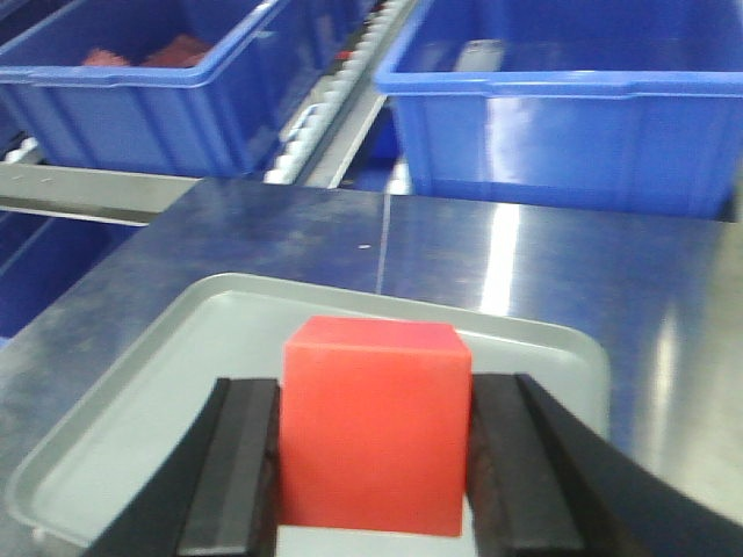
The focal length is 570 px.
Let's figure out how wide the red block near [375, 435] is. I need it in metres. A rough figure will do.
0.04 m
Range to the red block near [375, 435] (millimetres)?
106 mm
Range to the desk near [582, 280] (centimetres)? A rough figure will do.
47 cm
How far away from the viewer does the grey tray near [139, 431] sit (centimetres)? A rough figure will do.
40 cm
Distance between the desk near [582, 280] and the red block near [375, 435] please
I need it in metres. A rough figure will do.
0.41 m
